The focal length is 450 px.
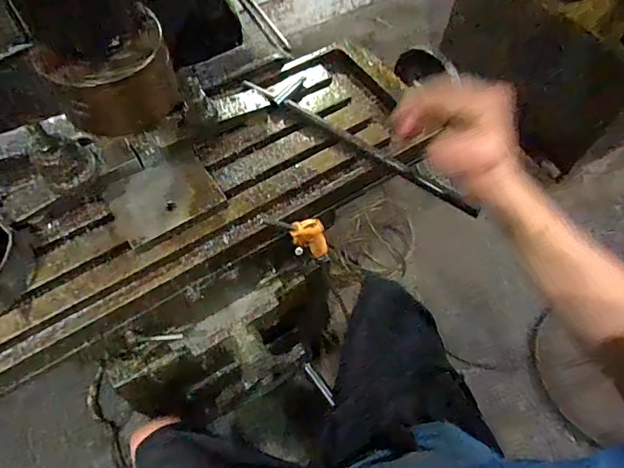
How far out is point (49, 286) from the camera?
0.528 m

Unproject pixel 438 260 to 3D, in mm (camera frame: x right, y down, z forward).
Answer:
(427, 88, 1533)

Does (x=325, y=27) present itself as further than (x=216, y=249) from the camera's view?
Yes

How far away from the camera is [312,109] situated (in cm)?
66.7

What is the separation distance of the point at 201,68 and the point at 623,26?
131.1 centimetres

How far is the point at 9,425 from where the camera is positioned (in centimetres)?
122.2

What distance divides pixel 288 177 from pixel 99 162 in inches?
9.42

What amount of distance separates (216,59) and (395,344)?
0.514 meters

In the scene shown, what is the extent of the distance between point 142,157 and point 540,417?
1.280 metres

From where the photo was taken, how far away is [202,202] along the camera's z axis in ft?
1.849

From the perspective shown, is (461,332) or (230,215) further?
(461,332)

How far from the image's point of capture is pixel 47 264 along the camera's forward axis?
533 mm

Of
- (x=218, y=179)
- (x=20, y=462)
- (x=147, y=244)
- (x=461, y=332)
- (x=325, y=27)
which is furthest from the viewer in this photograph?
(x=325, y=27)

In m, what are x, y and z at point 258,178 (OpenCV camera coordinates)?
(-0.074, -0.076, 0.613)

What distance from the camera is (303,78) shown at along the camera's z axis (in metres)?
0.691

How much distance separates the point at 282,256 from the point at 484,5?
53.96 inches

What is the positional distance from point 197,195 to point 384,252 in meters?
1.056

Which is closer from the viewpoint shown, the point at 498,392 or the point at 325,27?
the point at 498,392

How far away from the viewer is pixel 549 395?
133.4 centimetres

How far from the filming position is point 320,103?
680 millimetres

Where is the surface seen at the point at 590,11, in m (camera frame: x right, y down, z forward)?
(0.725, -0.580, 1.192)

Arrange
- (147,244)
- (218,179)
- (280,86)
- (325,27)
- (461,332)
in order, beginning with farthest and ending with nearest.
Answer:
(325,27), (461,332), (280,86), (218,179), (147,244)

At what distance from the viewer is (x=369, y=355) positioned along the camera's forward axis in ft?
2.409
